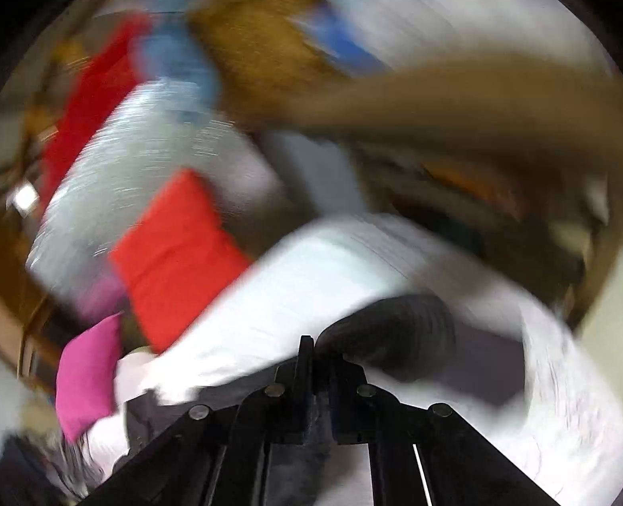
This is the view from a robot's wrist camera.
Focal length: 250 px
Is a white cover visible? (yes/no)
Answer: yes
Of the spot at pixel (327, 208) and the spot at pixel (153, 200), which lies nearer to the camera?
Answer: the spot at pixel (153, 200)
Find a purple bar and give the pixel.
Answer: I can't spot any purple bar.
